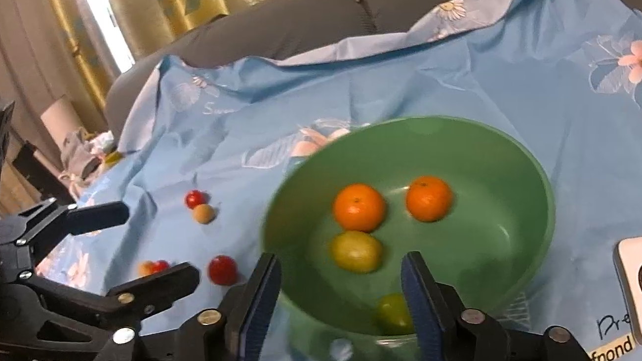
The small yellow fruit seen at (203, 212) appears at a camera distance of thirty-six centimetres.
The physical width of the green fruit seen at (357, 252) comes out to four centimetres.
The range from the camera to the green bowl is twenty-two centimetres.
